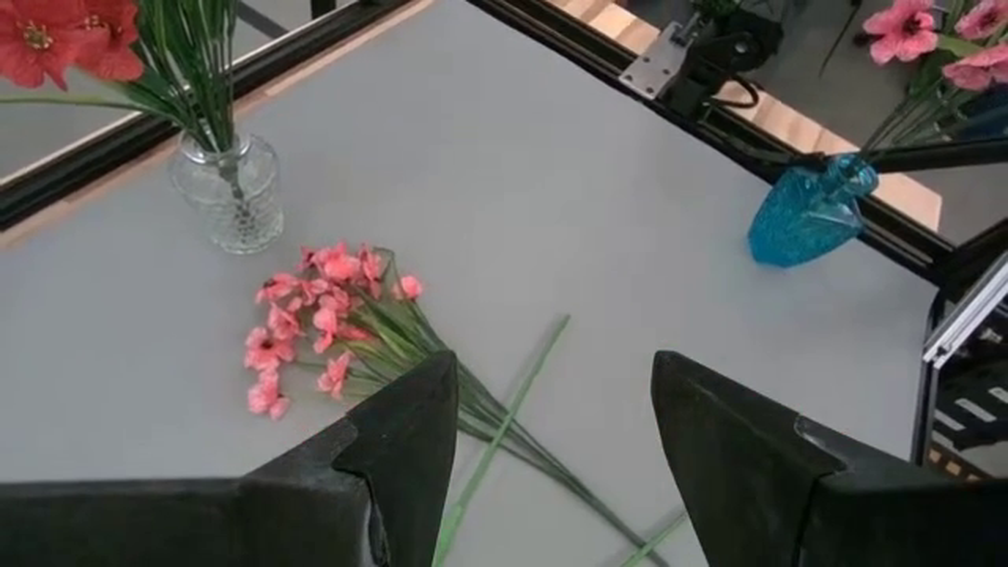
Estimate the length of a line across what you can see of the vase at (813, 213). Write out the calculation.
True size ~ 8.8 cm
Opposite edges: (800, 168), (825, 253)
Size in the image = sqrt((825 - 800)**2 + (253 - 168)**2) = 89 px
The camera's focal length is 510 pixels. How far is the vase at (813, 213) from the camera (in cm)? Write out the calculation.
Depth = focal length * true size / size in the image = 510 * 8.8 / 89 = 50.4 cm
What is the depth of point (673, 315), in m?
0.485
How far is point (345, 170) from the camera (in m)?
0.488
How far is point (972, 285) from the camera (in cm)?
54.5
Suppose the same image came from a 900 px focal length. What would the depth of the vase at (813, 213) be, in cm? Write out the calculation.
Depth = focal length * true size / size in the image = 900 * 8.8 / 89 = 89.0 cm
